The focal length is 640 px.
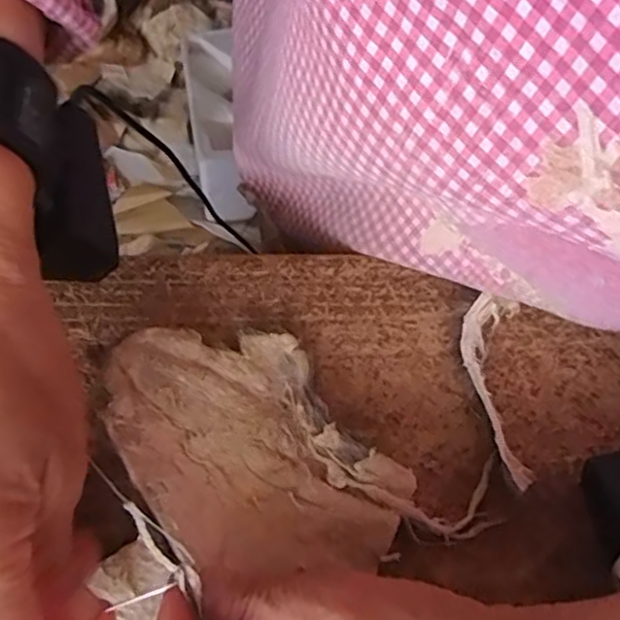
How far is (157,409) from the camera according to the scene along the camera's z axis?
24.0cm

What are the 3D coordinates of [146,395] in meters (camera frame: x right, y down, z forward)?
(-0.062, 0.032, 0.242)

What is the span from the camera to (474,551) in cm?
22.9

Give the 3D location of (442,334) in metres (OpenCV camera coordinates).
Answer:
(0.055, 0.010, 0.270)

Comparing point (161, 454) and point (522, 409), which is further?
point (522, 409)

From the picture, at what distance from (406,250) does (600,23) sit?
0.150 m

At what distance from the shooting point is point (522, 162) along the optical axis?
0.518 feet

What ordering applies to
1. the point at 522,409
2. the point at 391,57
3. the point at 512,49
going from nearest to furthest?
the point at 512,49 → the point at 391,57 → the point at 522,409

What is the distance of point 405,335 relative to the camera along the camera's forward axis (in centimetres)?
27.1

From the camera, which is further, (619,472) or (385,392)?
(385,392)

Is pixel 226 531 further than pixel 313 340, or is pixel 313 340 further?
pixel 313 340

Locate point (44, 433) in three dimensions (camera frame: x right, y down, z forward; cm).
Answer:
(-7.5, 3.5, 17.9)

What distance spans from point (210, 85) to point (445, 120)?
4.147 feet

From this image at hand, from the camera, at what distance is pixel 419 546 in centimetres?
22.6

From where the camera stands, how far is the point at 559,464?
244 millimetres

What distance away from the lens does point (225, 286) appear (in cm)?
28.5

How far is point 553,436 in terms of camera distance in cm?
25.0

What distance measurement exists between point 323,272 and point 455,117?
0.432ft

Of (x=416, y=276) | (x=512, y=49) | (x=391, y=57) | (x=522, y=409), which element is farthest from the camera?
(x=416, y=276)

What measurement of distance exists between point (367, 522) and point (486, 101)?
14.2 centimetres

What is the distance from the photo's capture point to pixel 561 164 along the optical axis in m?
0.151

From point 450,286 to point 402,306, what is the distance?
0.023 metres

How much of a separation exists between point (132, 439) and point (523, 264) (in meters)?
0.148
